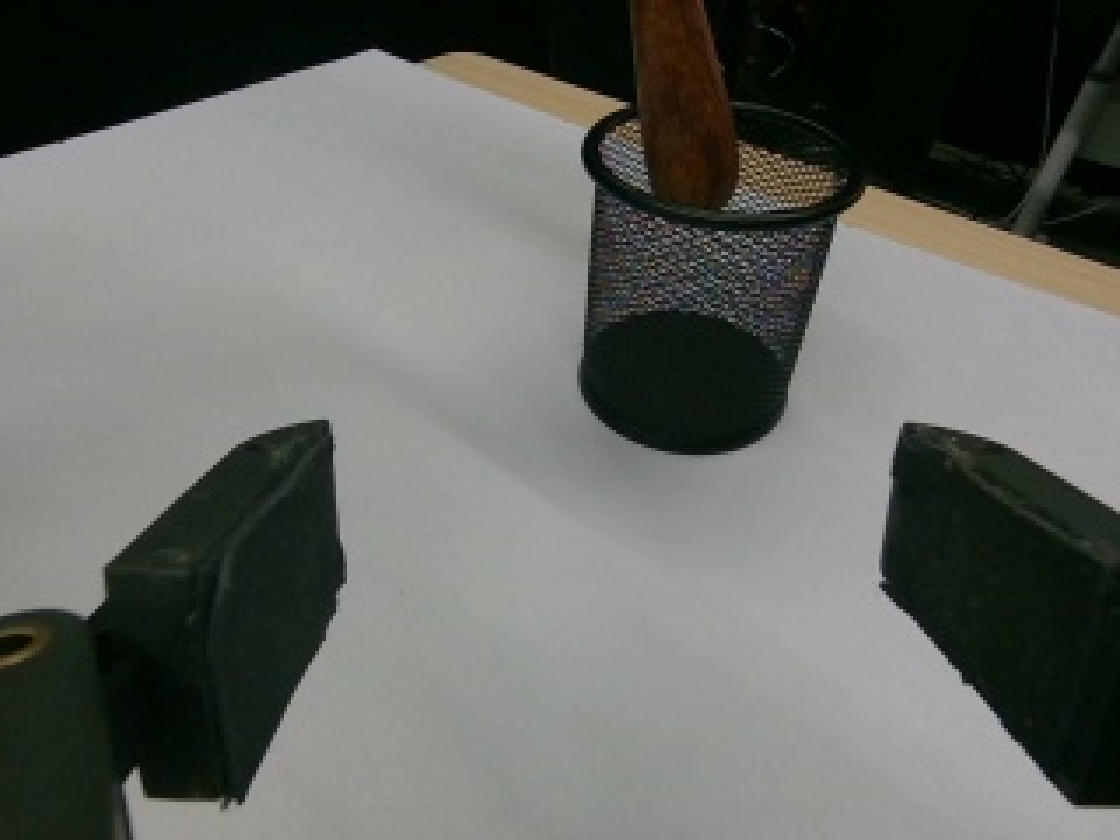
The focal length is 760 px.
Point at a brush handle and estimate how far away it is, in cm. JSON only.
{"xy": [687, 127], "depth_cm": 22.8}
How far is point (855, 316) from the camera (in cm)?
34.5
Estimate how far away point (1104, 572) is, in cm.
6.3
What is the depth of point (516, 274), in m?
0.36
